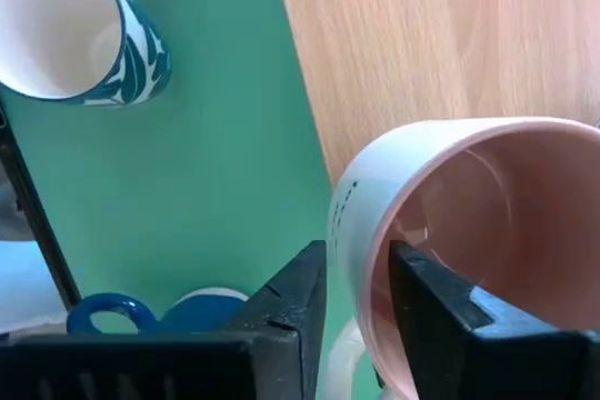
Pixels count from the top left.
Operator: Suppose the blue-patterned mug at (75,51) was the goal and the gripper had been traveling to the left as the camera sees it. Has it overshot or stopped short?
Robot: Stopped short.
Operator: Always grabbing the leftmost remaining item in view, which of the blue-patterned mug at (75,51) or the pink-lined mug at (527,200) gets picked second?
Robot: The pink-lined mug.
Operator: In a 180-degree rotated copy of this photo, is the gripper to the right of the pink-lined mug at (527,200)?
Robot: Yes.
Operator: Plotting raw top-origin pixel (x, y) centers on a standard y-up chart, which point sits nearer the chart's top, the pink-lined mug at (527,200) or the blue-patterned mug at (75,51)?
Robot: The pink-lined mug.
